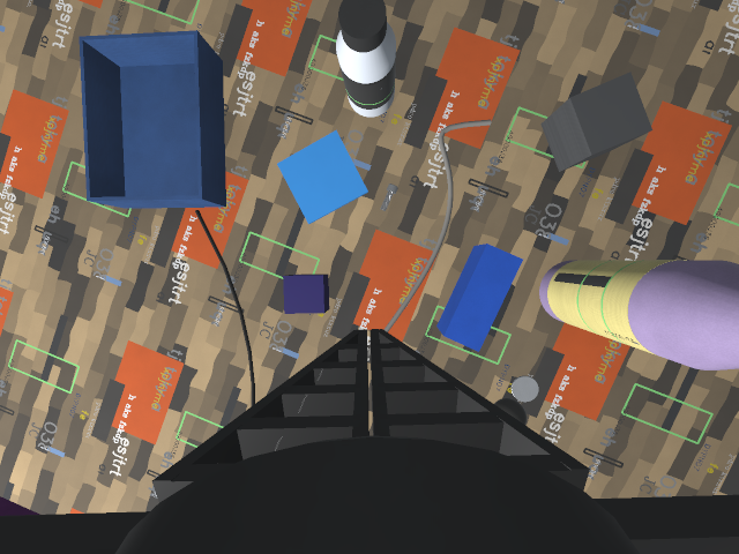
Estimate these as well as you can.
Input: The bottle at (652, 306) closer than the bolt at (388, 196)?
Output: Yes.
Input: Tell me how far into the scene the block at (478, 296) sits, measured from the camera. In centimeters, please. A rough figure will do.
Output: 25 cm.
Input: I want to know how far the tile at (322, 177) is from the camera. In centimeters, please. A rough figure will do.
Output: 29 cm.
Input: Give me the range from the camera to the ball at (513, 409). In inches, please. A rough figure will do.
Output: 11 in.
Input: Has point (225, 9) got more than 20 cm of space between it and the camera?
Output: Yes.
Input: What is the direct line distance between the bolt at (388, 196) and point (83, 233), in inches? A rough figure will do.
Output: 12 in.
